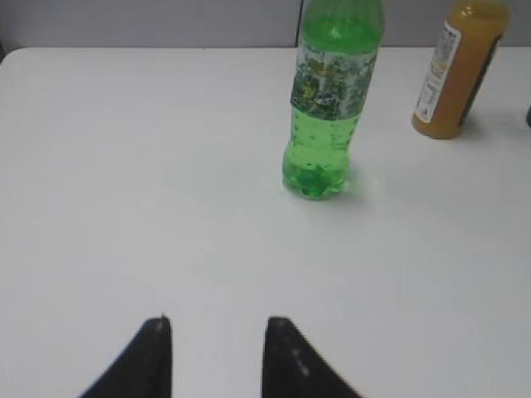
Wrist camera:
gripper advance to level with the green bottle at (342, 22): 11.9 in
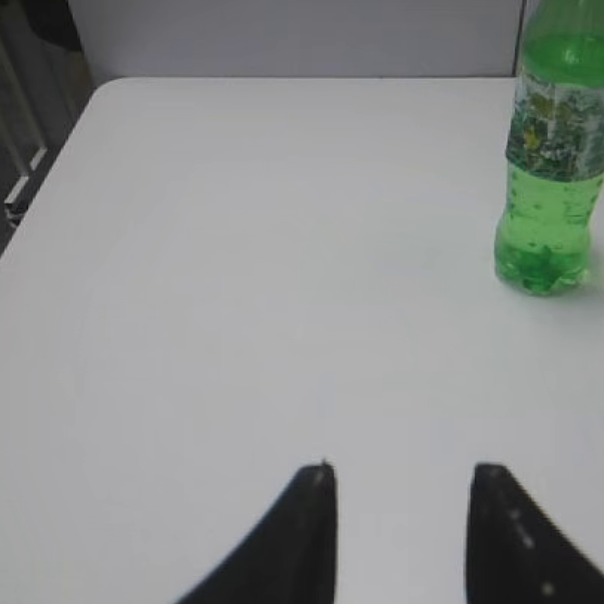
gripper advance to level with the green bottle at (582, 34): 11.9 in
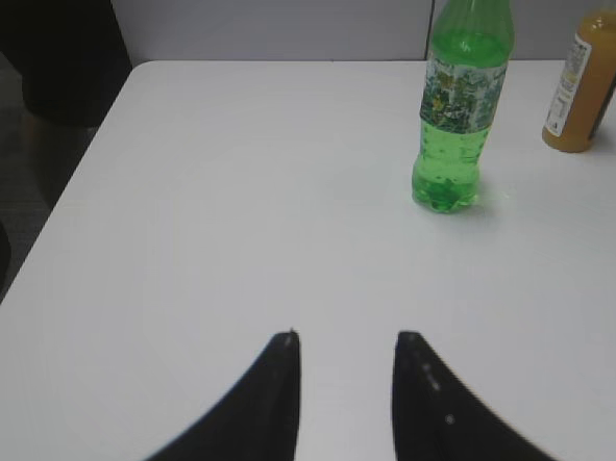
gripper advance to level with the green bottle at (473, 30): 11.9 in
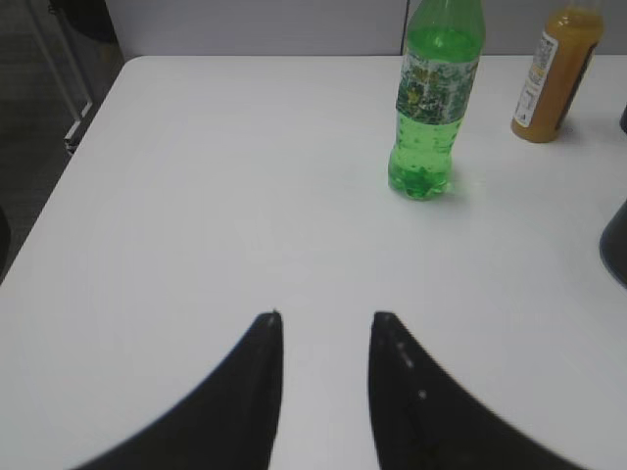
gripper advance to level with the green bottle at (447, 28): 11.9 in
